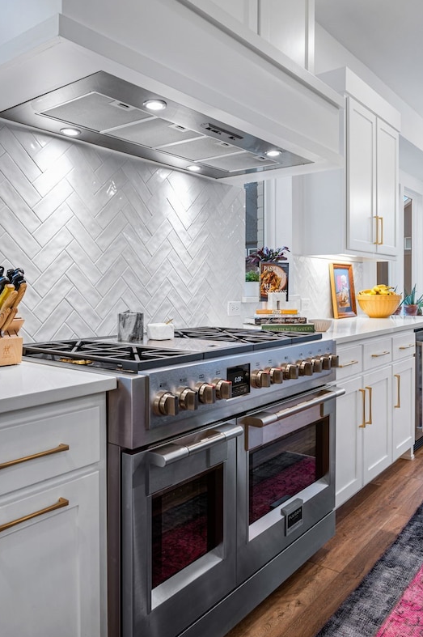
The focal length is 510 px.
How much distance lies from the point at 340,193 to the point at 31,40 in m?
2.46

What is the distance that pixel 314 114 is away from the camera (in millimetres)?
2228

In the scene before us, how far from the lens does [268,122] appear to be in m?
1.90

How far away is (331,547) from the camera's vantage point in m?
2.33

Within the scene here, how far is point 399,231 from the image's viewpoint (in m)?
4.33

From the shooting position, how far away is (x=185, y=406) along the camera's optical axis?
140cm

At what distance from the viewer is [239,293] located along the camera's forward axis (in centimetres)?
287

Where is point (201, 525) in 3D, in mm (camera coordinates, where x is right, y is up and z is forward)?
(-30, -628, 1595)

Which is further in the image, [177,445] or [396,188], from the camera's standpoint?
[396,188]

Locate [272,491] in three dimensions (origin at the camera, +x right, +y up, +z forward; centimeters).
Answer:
(22, -63, 191)

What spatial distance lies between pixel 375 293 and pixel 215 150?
2202 millimetres

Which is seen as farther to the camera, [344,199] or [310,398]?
[344,199]

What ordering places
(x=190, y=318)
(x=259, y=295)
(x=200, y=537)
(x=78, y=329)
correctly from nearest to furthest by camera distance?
(x=200, y=537), (x=78, y=329), (x=190, y=318), (x=259, y=295)

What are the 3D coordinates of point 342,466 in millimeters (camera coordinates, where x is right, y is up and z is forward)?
(631, -710, 2514)

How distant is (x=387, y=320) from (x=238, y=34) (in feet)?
8.06

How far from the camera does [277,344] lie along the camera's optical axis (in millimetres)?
1891

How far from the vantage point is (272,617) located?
1.84 m

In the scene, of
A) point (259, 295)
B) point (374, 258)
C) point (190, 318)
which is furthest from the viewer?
point (374, 258)

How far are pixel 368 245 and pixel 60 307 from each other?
243 centimetres

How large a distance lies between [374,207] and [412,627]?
268cm

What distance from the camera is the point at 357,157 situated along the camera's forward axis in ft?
11.2

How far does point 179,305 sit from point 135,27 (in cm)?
132
